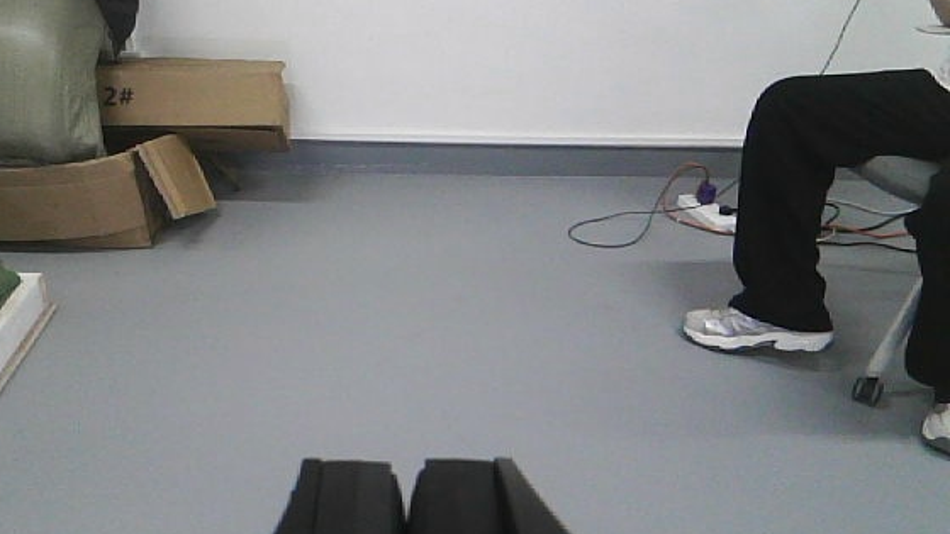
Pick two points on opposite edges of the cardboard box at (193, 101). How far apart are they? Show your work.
Physical size ≈ 25.0 cm
Edge pixels: (193, 60), (193, 148)
Size in pixels = 148 − 60 = 88 px
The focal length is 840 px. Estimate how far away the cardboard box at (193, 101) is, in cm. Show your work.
Depth = focal length × physical size / size in pixels = 840 × 25.0 / 88 = 238.6 cm
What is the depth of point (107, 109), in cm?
229.8
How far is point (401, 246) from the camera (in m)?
2.28
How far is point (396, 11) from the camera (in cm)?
246.2
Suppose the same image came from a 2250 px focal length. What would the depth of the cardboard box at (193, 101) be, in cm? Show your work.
Depth = focal length × physical size / size in pixels = 2250 × 25.0 / 88 = 639.2 cm
